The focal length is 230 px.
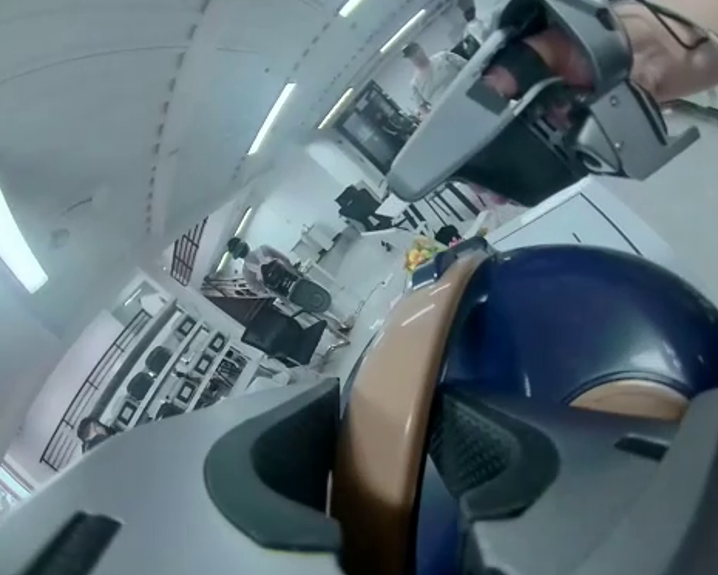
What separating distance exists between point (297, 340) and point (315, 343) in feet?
0.884

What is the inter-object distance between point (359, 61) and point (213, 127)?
11.716ft

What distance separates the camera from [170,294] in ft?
8.850

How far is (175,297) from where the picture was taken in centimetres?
264.1

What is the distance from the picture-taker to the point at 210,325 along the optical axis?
280.8 centimetres

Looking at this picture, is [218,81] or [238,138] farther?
[238,138]

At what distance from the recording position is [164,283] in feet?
8.925

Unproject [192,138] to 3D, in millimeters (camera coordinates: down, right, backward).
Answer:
(-1672, -1978, -2101)

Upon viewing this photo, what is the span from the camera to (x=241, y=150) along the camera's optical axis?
3422 millimetres

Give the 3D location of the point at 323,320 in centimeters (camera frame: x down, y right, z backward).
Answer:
(34.3, -36.7, -239.5)

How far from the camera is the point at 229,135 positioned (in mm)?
2732

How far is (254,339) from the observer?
230.0 cm

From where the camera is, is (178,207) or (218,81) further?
(178,207)

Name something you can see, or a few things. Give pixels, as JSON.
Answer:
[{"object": "tan handle", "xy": [386, 424]}, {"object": "blue lid", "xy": [584, 322]}]

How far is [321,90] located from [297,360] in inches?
196.85

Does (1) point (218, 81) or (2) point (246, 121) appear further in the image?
(2) point (246, 121)

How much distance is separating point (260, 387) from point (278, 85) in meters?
3.870

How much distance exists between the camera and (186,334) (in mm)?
2444
